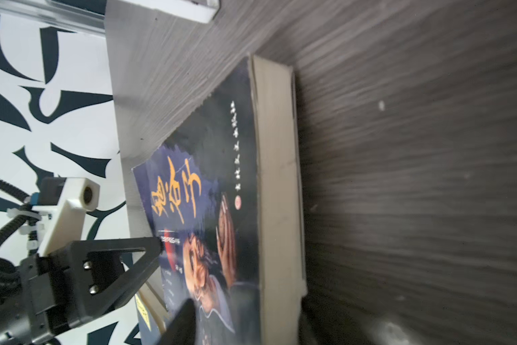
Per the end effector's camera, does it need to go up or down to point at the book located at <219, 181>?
up
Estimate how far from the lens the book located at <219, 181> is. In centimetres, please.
roughly 10.2 cm
